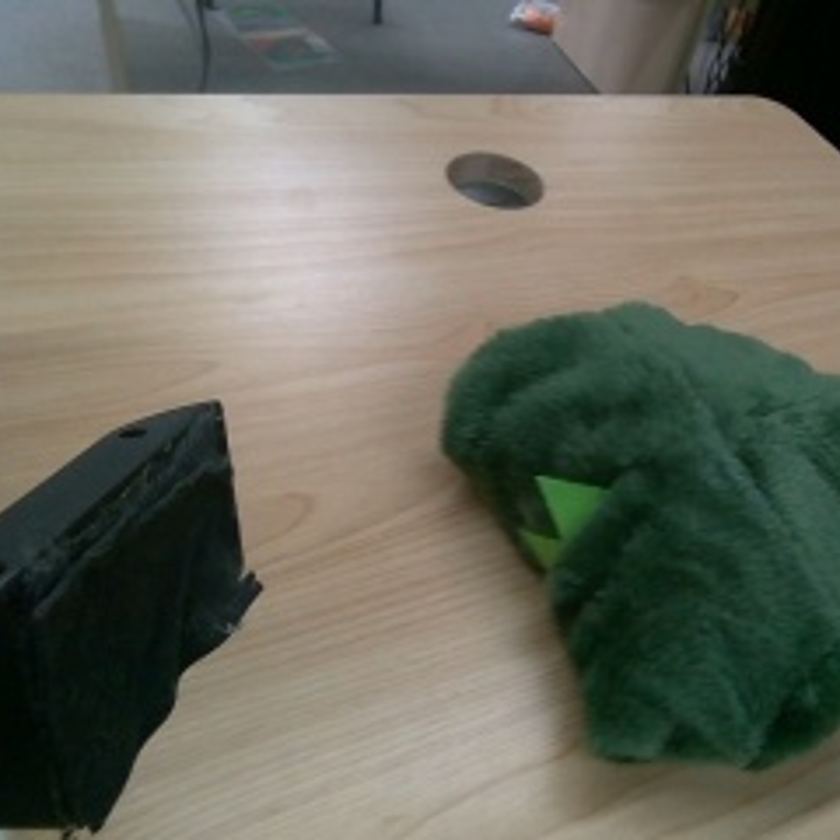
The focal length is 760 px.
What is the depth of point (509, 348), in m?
0.228
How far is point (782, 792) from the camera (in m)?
0.205
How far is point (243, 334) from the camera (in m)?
0.273
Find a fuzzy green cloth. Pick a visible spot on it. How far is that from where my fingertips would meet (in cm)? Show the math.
Where the fingertips would meet: pixel (593, 433), depth ≈ 11.2 cm
Fuzzy green cloth: pixel (691, 470), depth ≈ 20.0 cm
Ahead = object depth - fingertip depth = 20.0 - 11.2 = 8.8 cm
Right of the fingertips ≈ 3.4 cm
Down from the fingertips ≈ 1.1 cm
Straight-line distance = √(ahead² + right² + down²) = √(8.8² + 3.4² + 1.1²) = 9.5 cm
